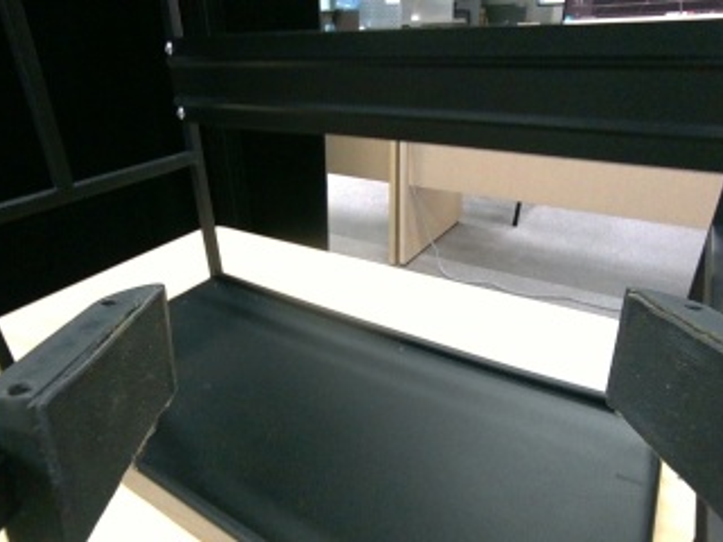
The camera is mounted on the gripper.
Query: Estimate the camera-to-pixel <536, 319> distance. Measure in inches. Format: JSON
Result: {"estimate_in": 15.6}
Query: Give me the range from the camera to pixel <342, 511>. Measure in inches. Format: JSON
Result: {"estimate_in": 9.7}
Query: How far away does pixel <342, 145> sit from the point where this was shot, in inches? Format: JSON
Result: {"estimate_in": 71.0}
